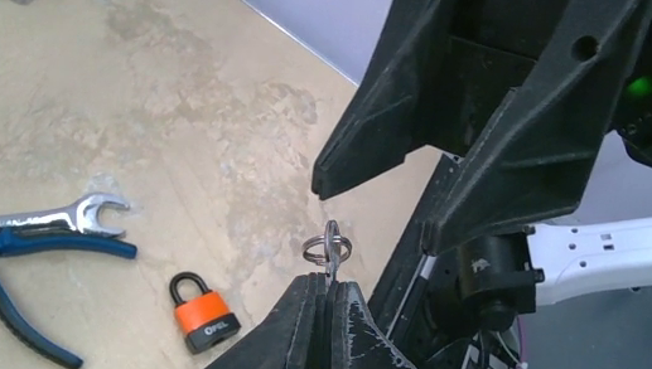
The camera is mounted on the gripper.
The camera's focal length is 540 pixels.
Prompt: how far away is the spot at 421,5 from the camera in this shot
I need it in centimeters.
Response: 19.9 cm

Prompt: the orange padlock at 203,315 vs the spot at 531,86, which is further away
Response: the orange padlock at 203,315

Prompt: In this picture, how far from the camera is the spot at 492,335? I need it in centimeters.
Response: 58.7 cm

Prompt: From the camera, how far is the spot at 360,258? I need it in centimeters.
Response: 59.8 cm

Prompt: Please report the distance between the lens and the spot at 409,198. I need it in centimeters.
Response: 68.1 cm

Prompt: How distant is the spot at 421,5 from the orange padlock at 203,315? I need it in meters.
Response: 0.353 m

